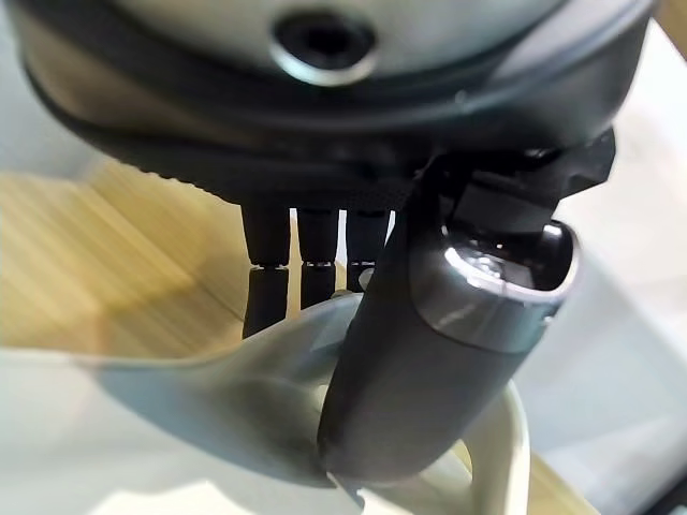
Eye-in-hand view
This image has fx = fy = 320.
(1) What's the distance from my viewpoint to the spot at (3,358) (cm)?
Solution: Roughly 9.8 cm.
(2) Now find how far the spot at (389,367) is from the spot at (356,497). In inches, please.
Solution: About 2.4 in.
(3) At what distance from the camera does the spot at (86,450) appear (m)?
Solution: Looks like 0.096 m.
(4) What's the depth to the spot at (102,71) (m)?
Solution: Somewhere near 0.042 m.
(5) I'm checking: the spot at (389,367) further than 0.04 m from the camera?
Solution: Yes.
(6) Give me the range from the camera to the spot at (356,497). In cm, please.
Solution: Depth: 9.8 cm.
